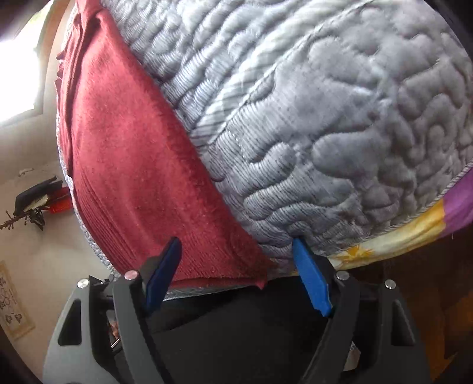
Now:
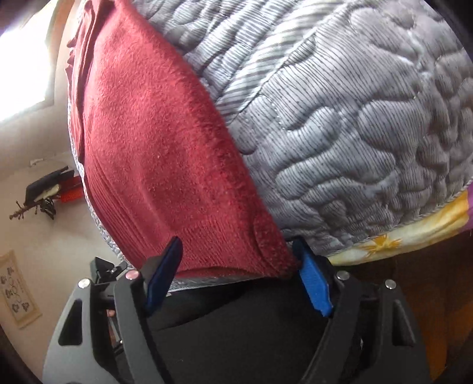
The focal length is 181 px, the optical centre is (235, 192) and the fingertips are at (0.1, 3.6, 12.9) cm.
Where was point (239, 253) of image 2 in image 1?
[220, 264]
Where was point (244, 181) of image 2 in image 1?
[217, 205]
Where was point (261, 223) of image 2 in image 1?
[237, 239]
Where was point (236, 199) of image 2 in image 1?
[212, 219]
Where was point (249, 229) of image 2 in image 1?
[226, 243]
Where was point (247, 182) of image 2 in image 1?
[220, 206]
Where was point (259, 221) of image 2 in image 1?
[234, 237]
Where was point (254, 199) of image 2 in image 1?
[226, 221]
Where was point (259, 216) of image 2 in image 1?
[233, 233]
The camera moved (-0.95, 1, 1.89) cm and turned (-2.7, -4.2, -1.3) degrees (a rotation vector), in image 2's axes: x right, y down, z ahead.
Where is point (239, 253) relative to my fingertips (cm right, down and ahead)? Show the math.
Match in image 1: (220, 264)
Lens distortion: too large to triangulate
Depth by eye ≈ 12.4 cm
Right of the camera ≈ 0.3 cm
Down from the camera ≈ 4.4 cm
Offset = (right, down, depth) - fingertips = (0.3, 4.4, 12.4) - (0.1, 3.6, 12.9) = (0.2, 0.8, -0.5) cm
Is that point where the fingertips would close? yes
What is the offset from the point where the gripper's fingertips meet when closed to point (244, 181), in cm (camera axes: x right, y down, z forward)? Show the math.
Match in image 1: (217, 205)
Lens distortion: small
With the camera's turn undone = (217, 205) rotated by (2.7, 4.2, 1.3) degrees = (230, 196)
Shift in y = 196 - 181 = 15 px
Pixels from centre = 196 - 192 = 4 px
Depth = (focal length · move down - pixels from centre · move ahead) / shift = (181 · 1 - 4 · 1.89) / 15 = (181 - 7.56) / 15 = 173.44 / 15 = 11.6 cm
Right of the camera = (x - centre x) · depth / focal length = (244 - 235) · 11.6 / 181 = 0.6 cm
Down from the camera = (y - centre y) · depth / focal length = (181 - 192) · 11.6 / 181 = -0.7 cm
Offset = (right, down, depth) - fingertips = (0.6, -0.7, 11.6) - (0.1, 3.6, 12.9) = (0.5, -4.3, -1.3) cm
Is that point where the fingertips would close? no
